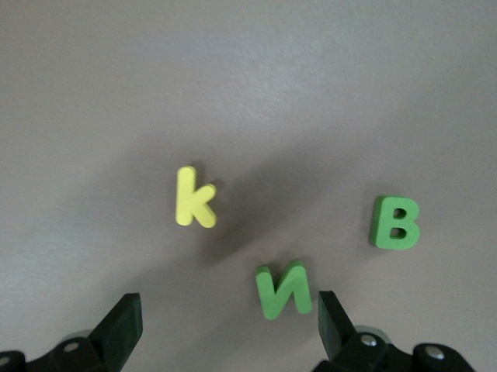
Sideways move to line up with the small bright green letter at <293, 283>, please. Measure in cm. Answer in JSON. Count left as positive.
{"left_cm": -3.7}

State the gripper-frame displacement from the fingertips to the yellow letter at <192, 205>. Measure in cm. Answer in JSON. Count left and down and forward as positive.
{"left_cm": 2.2, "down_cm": -4.8, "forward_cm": 1.1}

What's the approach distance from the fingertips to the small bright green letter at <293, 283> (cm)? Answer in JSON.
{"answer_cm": 1.3}

